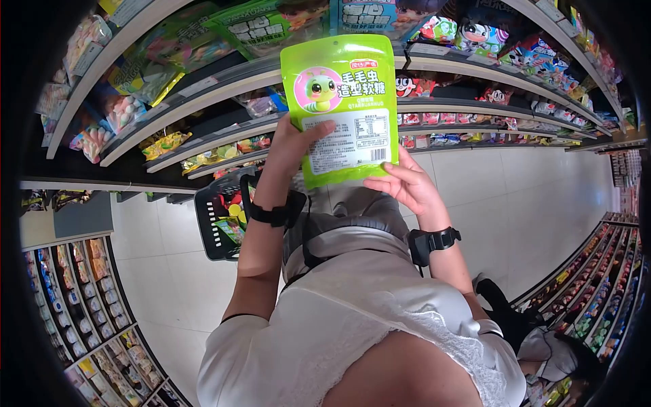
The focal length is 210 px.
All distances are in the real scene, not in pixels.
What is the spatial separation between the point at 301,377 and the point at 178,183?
1.166 m

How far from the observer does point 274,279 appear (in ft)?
1.144

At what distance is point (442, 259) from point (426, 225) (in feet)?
0.239

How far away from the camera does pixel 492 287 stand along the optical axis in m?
1.207

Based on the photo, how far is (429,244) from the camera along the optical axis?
350mm

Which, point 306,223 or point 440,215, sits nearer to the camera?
point 440,215

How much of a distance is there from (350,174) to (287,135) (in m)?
0.125

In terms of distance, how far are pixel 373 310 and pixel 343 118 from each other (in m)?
0.269

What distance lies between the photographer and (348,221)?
1.469ft

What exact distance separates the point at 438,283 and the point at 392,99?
0.920 ft

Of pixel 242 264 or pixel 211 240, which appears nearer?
pixel 242 264

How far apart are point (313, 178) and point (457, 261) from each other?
31.1 centimetres

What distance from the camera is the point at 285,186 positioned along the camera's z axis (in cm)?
33.4

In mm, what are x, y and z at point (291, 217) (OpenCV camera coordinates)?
(-90, 18, 397)

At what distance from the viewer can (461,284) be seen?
332 mm

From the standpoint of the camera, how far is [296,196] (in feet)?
1.323

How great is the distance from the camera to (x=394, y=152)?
0.348 meters

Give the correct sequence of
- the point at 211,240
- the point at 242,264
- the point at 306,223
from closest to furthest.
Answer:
the point at 242,264, the point at 306,223, the point at 211,240

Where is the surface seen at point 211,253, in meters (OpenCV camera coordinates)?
(-0.655, 0.233, 0.917)

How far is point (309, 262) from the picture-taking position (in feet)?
1.240

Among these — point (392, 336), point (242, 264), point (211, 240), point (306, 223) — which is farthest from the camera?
point (211, 240)

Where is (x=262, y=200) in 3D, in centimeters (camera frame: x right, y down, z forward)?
(-12.1, -1.2, 31.9)
